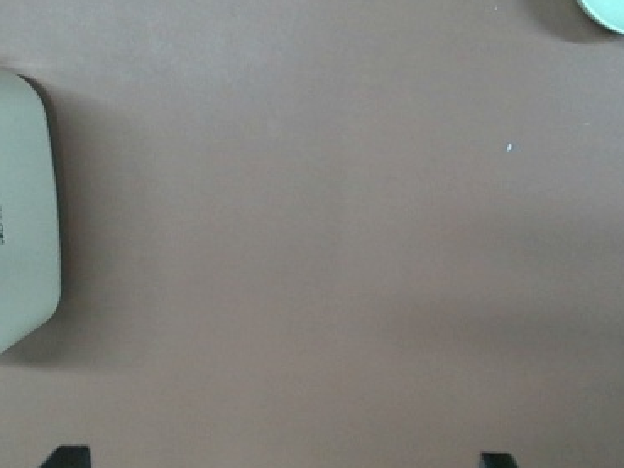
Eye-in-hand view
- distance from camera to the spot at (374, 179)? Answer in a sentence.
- The spot at (374, 179) sits about 618 millimetres away.
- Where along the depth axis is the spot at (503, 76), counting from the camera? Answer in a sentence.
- It's 595 millimetres away.
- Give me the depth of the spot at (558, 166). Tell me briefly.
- Somewhere near 606 millimetres.
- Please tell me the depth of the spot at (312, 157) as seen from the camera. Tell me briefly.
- Estimated at 618 millimetres.
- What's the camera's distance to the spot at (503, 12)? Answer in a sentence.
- The spot at (503, 12) sits about 585 millimetres away.
